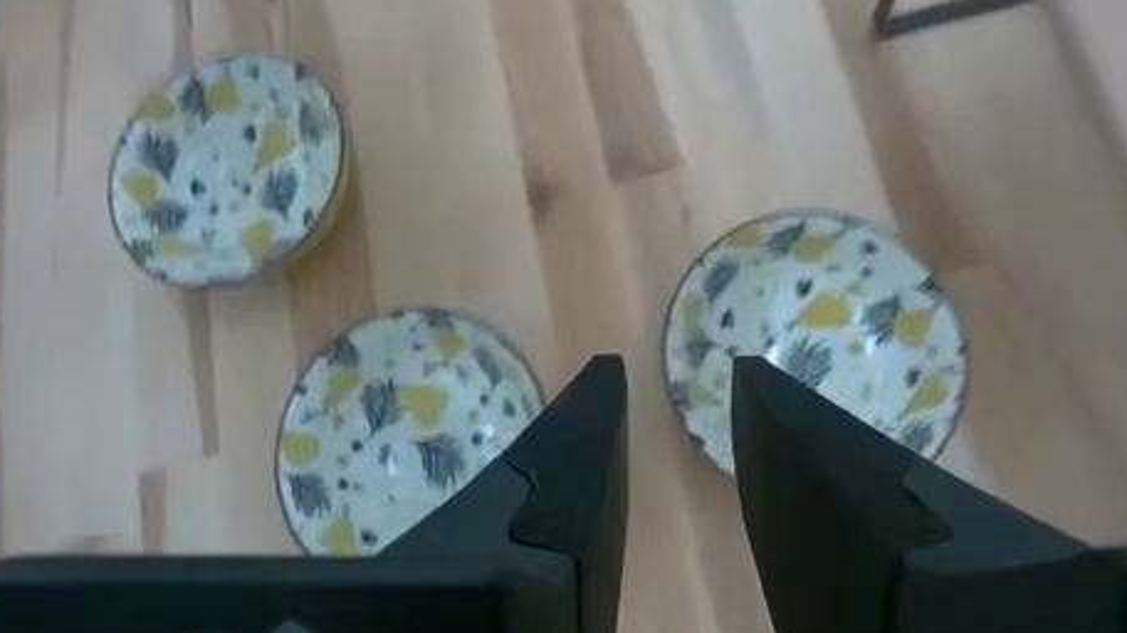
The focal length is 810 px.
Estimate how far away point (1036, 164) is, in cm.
39.2
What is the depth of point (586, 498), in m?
0.067
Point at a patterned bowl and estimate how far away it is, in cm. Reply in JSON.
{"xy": [809, 293], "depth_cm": 36.9}
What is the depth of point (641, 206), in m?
0.411
